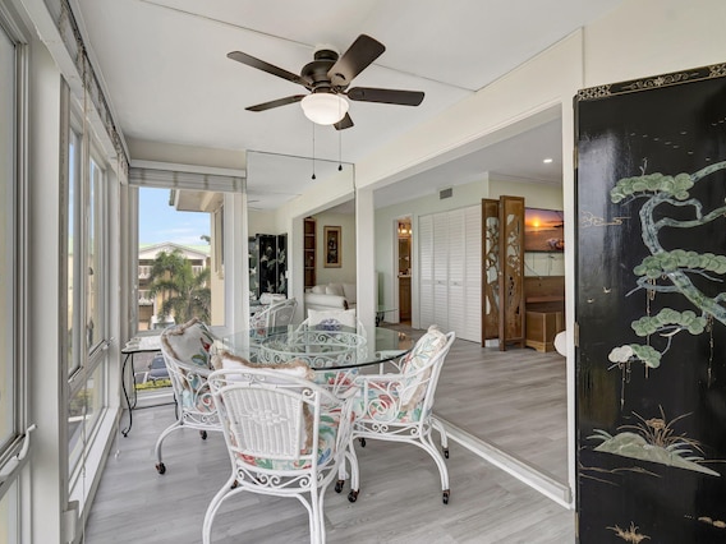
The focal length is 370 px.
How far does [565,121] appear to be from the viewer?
6.76ft

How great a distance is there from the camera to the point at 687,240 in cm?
158

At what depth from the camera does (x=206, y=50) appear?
2.12 metres

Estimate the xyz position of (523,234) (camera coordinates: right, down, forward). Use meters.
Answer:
(2.44, -0.58, 5.74)

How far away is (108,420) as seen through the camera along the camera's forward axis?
289 centimetres

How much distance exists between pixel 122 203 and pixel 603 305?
370cm

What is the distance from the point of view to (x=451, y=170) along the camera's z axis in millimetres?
5453

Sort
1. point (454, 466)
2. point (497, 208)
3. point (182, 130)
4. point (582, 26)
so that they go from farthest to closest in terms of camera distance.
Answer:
point (497, 208)
point (182, 130)
point (454, 466)
point (582, 26)

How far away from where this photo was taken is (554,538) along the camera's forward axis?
179cm

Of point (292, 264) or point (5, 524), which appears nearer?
point (5, 524)

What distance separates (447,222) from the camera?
259 inches

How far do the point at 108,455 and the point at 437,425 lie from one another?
2.22 metres

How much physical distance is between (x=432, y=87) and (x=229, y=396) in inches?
93.2

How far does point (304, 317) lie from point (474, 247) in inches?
122

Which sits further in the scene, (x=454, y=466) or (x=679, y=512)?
(x=454, y=466)

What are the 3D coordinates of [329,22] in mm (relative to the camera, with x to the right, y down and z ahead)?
(-175, -1278, 1907)

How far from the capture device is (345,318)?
3.69 metres

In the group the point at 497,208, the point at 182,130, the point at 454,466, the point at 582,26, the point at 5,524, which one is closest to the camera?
the point at 5,524

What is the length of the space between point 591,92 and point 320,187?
3.12 m

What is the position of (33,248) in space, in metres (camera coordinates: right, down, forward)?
(-1.30, -0.09, 1.45)

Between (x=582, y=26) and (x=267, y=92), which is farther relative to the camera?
(x=267, y=92)

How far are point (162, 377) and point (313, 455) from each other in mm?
2910

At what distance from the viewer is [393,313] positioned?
8.04m
